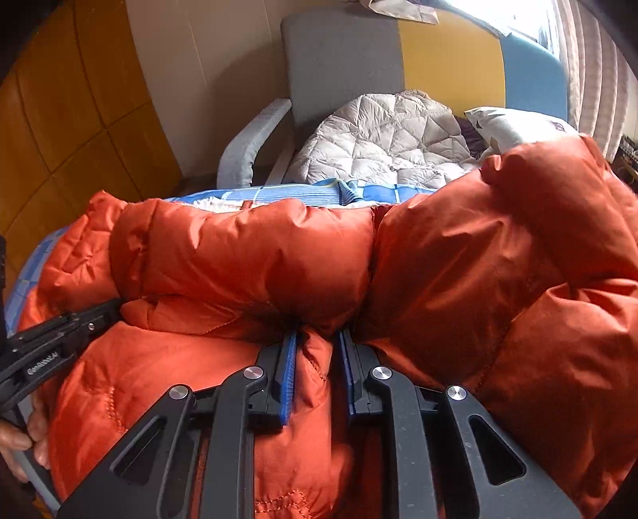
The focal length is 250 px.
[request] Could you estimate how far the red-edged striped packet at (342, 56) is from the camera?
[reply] I can't spot any red-edged striped packet.
[request] distance camera the grey armchair at (339, 55)
[reply] 56.4cm.
[request] Is the surface at (323, 73) more than 140cm from where the picture was taken? Reply YES or NO.
[reply] NO.
[request] Locate a pale grey quilted coat with one point.
[reply] (382, 135)
